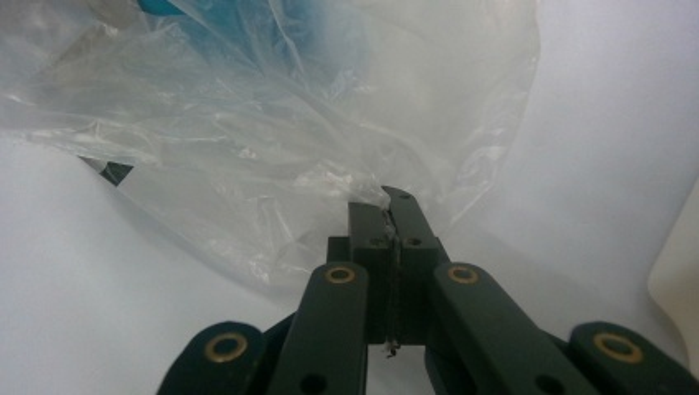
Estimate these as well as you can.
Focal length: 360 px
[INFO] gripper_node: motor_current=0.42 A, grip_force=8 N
depth of the point at x=168, y=218
Answer in millimeters. Just the number.
109
Which has the larger distance to the camera, the point at x=269, y=371 or the point at x=315, y=221?
point at x=315, y=221
What's the camera's distance to the point at x=521, y=203 (millimeters)? Just the number.
113
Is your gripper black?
Yes, my gripper is black.
Which of the two, the spot @ x=272, y=20 or the crumpled bag @ x=248, y=124, is further from the camera?
spot @ x=272, y=20
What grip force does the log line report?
The log line reports a grip force of 8 N.
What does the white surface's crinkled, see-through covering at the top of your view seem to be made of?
It seems to be made of thin, clear plastic.
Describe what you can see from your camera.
My black gripper reaches in from the bottom of the view, with its jaws close together at the edge of a crumpled clear plastic bag. The bag lies on a plain white surface, and something blue shows at the top of the view.
